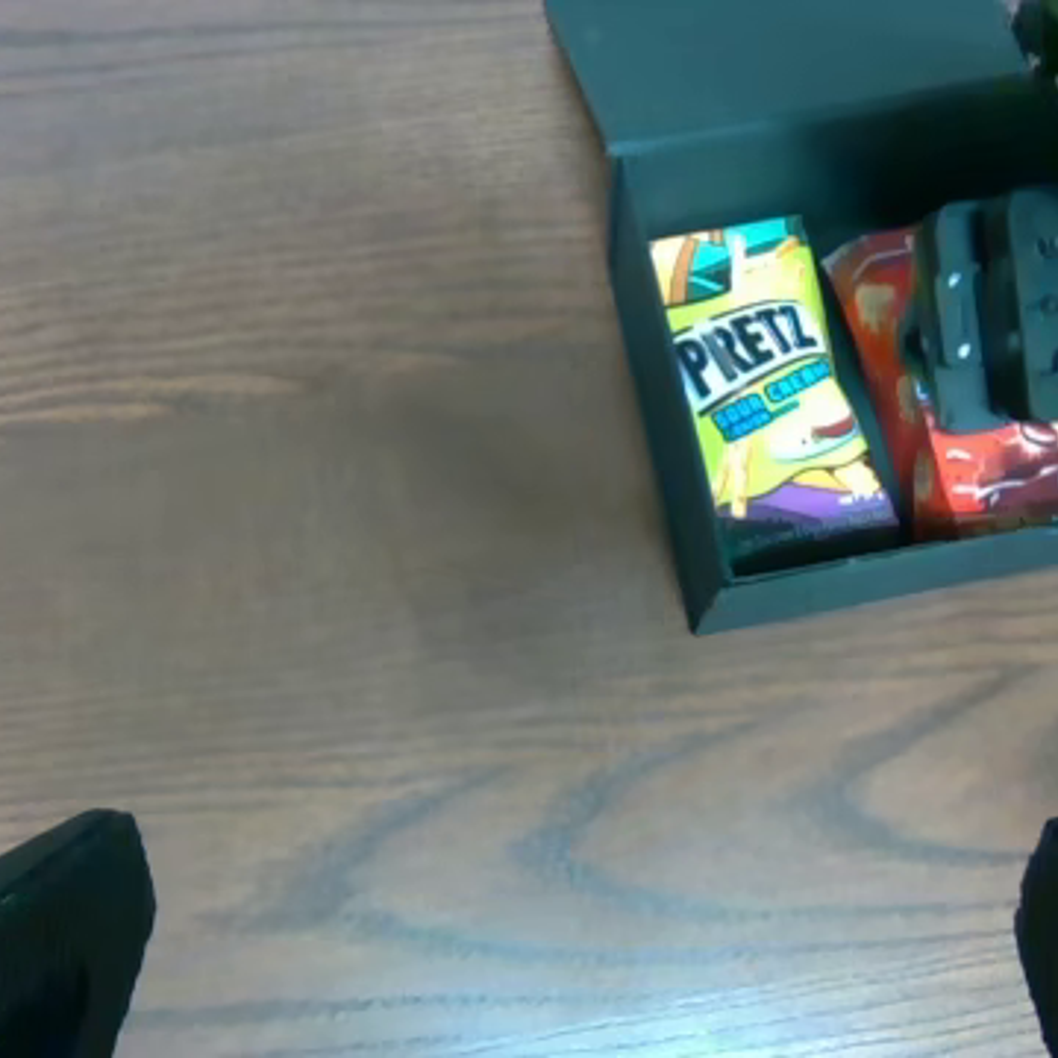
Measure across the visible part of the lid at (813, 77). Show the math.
Real span ≈ 17.2 cm
Edge pixels: (577, 77), (994, 77)
Apparent span = 994 − 577 = 417 px
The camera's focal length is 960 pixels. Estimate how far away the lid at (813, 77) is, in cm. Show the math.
Distance = focal length × real span / apparent span = 960 × 17.2 / 417 = 39.6 cm
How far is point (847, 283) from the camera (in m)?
0.39
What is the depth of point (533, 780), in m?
0.38
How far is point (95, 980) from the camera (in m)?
0.09
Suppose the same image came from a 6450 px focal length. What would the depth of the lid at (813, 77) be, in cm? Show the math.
Distance = focal length × real span / apparent span = 6450 × 17.2 / 417 = 266.0 cm
